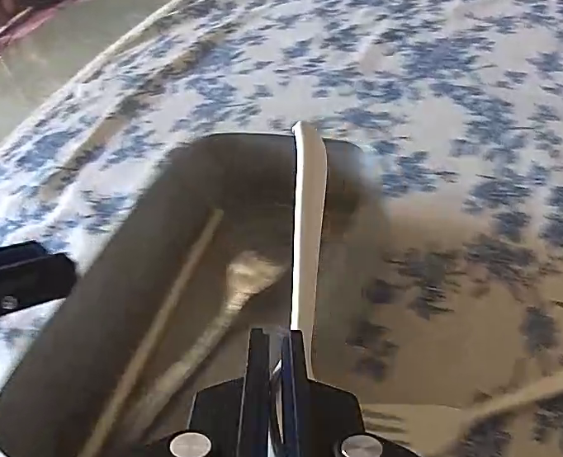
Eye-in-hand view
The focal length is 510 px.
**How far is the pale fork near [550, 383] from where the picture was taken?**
188 millimetres

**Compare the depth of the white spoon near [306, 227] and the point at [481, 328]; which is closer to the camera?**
The white spoon near [306, 227]

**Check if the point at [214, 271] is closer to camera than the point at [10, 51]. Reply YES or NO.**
YES

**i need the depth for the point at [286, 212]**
305 millimetres

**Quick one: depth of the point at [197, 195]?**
304 millimetres

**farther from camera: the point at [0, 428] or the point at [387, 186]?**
The point at [387, 186]

